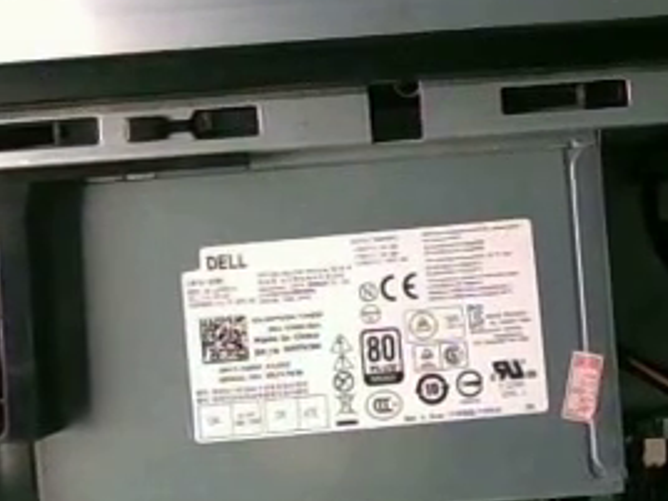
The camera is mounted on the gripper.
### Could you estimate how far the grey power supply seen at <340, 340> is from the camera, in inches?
Somewhere near 8.6 in.

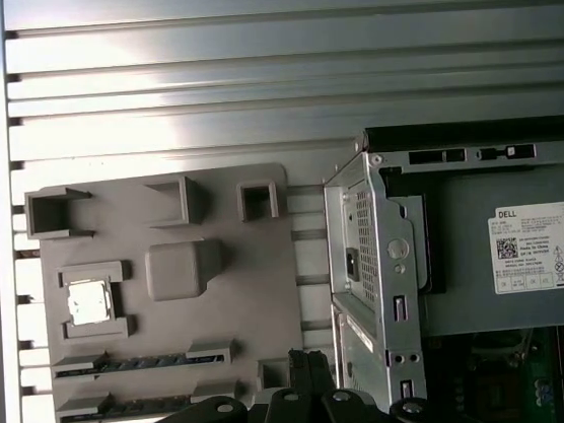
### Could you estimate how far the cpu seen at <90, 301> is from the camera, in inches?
Somewhere near 13.1 in.

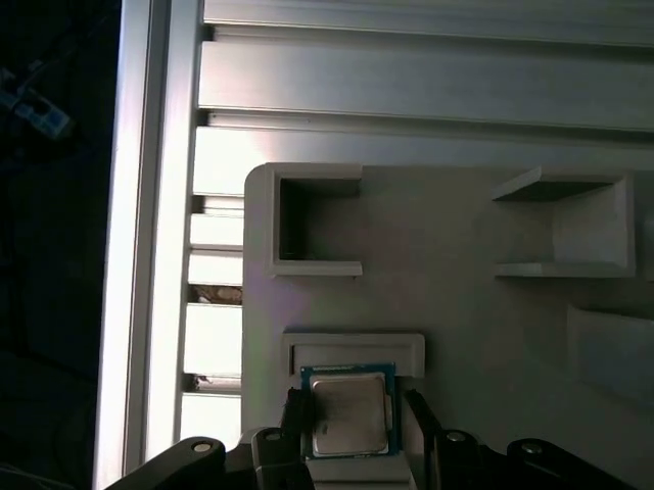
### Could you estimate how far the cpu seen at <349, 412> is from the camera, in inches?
Somewhere near 6.2 in.

